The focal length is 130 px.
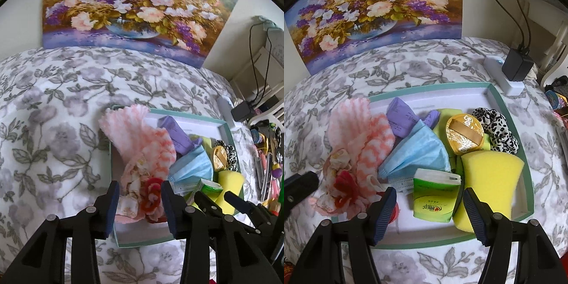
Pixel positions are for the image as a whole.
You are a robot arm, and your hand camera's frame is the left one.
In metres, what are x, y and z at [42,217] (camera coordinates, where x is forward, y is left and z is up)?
(0.151, 0.166, -0.123)

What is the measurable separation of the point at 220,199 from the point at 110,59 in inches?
17.26

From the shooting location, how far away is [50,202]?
16.7cm

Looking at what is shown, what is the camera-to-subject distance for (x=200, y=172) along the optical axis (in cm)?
21.7

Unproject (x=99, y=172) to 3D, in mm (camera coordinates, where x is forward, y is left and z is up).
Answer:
(211, 70, -51)

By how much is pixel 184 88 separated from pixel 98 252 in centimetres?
44.1

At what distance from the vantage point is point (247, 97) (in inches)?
24.55

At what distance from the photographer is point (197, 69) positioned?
1.448 ft

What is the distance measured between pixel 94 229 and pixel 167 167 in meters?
0.152

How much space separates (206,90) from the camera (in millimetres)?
392

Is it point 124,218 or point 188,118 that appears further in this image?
point 188,118

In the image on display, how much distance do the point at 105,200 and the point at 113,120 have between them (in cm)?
14.5

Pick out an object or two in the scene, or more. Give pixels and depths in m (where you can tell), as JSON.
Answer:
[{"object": "flower painting", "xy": [135, 26]}, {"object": "grey floral blanket", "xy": [30, 130], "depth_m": 0.200}]

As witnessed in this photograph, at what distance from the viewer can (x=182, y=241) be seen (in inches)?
7.69

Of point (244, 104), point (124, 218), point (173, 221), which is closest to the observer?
point (173, 221)

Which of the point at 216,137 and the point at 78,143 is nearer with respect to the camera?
the point at 78,143

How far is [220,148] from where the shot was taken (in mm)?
234

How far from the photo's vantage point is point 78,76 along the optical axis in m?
0.271
